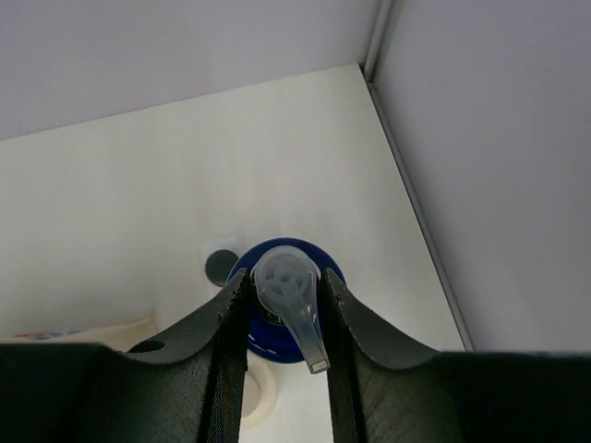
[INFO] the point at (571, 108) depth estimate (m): 0.28
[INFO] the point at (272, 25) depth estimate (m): 0.51
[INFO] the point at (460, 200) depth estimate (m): 0.48
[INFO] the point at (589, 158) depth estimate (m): 0.28
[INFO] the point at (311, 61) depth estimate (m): 0.61
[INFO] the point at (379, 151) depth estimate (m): 0.58
